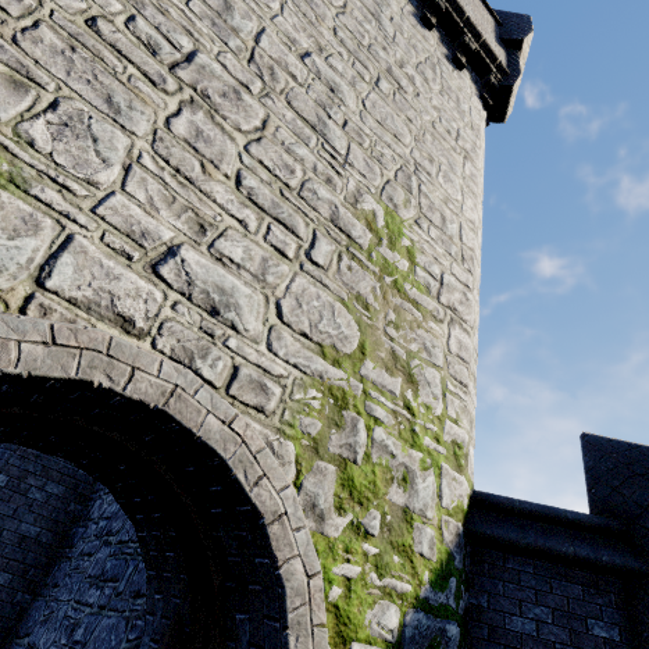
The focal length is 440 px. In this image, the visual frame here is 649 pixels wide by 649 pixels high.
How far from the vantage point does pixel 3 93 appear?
8.83ft

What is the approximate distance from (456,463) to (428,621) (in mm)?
1370

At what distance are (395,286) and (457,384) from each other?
50.3 inches

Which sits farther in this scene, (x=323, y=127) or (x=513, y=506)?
(x=323, y=127)

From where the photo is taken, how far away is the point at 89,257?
2.71 meters

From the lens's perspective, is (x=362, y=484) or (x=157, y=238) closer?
(x=157, y=238)

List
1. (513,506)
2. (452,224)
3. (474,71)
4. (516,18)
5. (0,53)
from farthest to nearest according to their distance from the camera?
(516,18) > (474,71) > (452,224) > (513,506) > (0,53)

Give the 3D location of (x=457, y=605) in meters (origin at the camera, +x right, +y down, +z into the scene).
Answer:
(1.12, 2.33, 3.77)

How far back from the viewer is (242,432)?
285cm

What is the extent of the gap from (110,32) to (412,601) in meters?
4.91

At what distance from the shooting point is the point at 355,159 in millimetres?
5048

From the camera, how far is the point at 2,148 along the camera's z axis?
2.59m

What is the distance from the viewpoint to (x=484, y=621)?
13.1 feet

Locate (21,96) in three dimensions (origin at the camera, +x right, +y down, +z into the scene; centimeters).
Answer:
(-187, -142, 276)

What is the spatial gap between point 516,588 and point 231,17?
20.2 feet

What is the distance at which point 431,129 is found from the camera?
268 inches

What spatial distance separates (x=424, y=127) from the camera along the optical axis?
667 cm

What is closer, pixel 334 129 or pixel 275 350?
pixel 275 350

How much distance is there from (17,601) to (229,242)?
8297mm

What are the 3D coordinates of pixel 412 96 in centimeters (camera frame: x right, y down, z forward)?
(138, -357, 676)

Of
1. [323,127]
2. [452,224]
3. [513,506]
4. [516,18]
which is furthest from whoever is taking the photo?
[516,18]

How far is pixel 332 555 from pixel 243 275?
2.10 metres

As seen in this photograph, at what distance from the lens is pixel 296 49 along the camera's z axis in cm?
503
